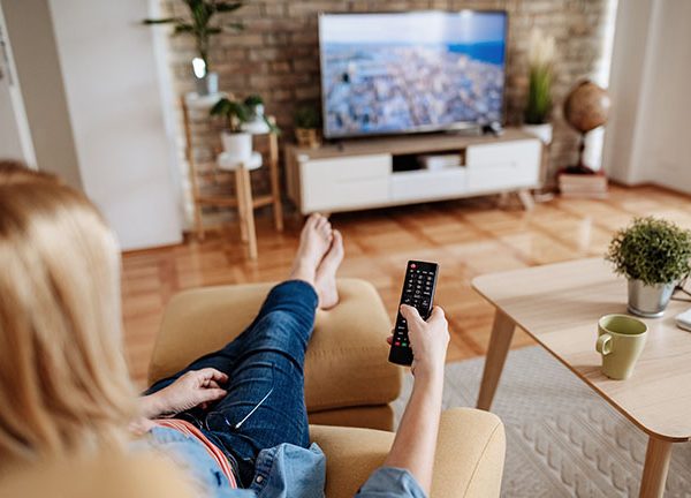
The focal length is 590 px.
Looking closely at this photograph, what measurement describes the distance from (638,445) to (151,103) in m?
2.51

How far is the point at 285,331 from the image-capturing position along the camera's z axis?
1213mm

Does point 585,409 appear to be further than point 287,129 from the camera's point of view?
No

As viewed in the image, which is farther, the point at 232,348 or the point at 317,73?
the point at 317,73

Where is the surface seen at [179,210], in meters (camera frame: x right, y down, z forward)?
(-0.91, -0.21, 3.21)

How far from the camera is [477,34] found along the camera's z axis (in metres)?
3.40

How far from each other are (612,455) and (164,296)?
185 centimetres

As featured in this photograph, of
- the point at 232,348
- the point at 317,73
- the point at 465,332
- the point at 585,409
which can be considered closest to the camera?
the point at 232,348

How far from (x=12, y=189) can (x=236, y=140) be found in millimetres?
2380

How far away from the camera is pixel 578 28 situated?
3.85 meters

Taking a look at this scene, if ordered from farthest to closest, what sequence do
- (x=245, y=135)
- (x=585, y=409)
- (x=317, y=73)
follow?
1. (x=317, y=73)
2. (x=245, y=135)
3. (x=585, y=409)

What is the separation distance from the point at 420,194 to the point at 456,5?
3.91ft

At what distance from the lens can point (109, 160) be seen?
2932 millimetres

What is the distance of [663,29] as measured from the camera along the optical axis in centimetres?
367

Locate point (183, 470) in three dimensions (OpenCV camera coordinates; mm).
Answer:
(-149, 204, 544)

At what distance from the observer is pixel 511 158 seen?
3480 millimetres

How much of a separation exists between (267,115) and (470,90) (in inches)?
47.3

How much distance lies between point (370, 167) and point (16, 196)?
2.83 metres

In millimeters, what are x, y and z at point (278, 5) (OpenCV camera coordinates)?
(-369, -1333, 3232)

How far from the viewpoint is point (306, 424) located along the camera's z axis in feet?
3.51

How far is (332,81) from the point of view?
10.6 ft

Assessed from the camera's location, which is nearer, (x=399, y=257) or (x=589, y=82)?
(x=399, y=257)

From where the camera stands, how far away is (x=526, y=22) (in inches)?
147
